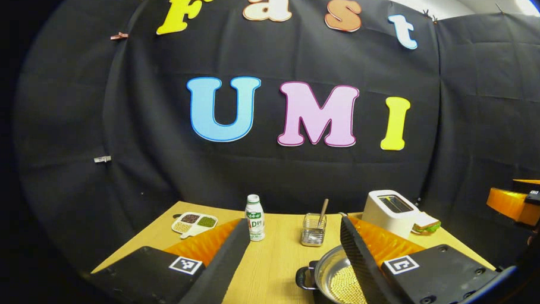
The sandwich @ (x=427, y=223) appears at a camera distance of 443 mm.
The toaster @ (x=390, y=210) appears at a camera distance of 446 mm.
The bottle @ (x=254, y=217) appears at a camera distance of 564 mm.
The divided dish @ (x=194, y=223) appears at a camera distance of 638 mm.
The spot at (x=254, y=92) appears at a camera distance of 760 mm.
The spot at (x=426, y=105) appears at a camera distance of 709 mm.
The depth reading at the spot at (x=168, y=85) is 760 mm.
